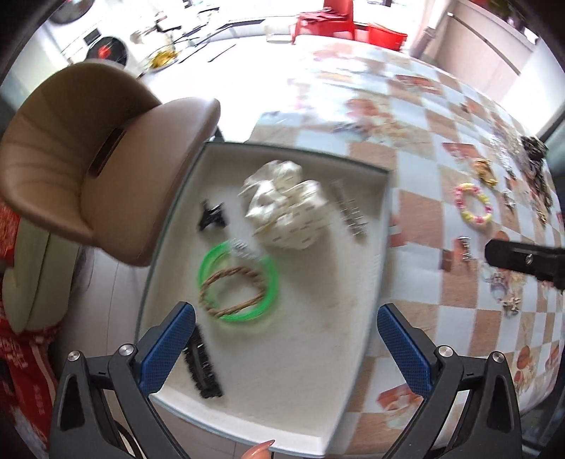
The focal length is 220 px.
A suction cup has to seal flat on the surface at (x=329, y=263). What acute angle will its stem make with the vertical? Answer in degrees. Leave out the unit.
1

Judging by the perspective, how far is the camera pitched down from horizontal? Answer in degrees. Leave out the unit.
71

